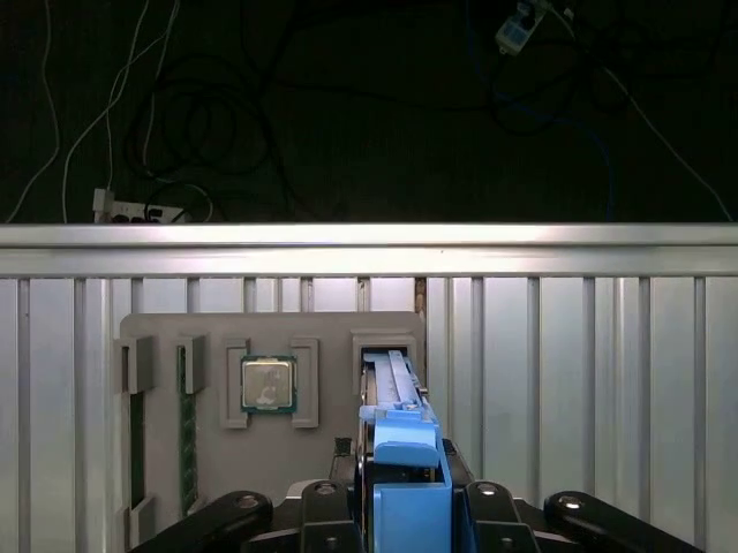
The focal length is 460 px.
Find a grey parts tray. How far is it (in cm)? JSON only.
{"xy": [196, 448], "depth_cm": 31.0}
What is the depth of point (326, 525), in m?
0.09
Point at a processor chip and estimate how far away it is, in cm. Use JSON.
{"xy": [268, 377], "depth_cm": 29.9}
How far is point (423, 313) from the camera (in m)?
0.33
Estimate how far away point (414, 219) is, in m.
1.15
